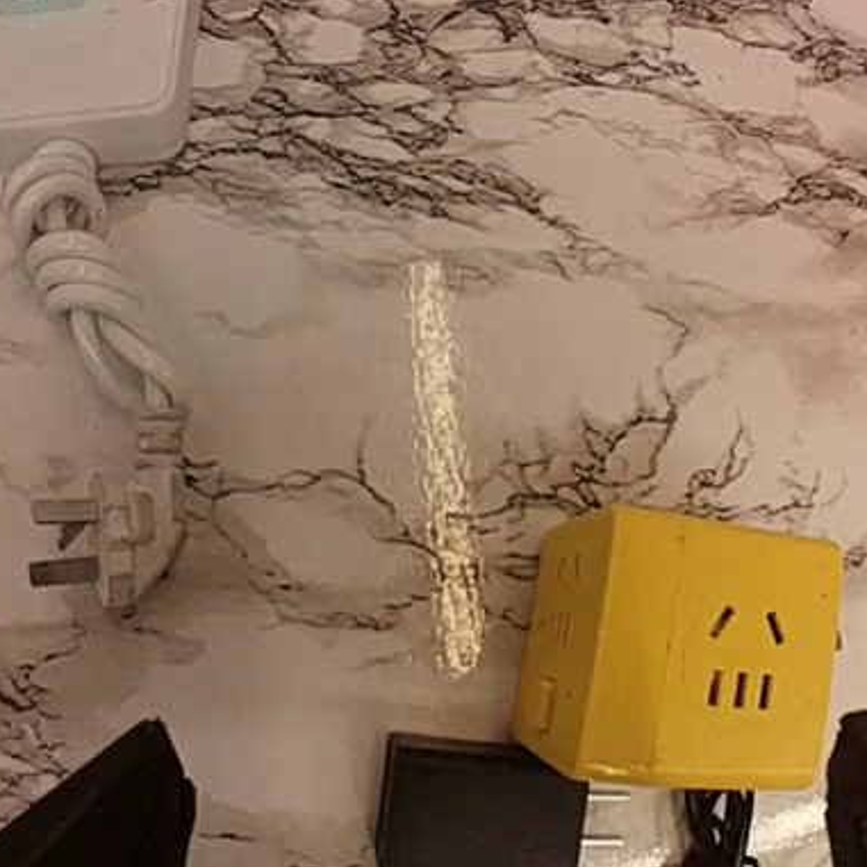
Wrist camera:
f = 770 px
1. If pixels are streamed from the bottom row upward, does the yellow cube adapter at pixel (683,636) arrive after the white power strip at pixel (78,39)?
no
2. In a horizontally flipped copy of this image, which side of the yellow cube adapter at pixel (683,636) would the white power strip at pixel (78,39) be on, left or right?
right
3. To check whether a tray fits between them, you run a ruler from the white power strip at pixel (78,39) toward the yellow cube adapter at pixel (683,636). Which way in the picture does it point, right or left?
right
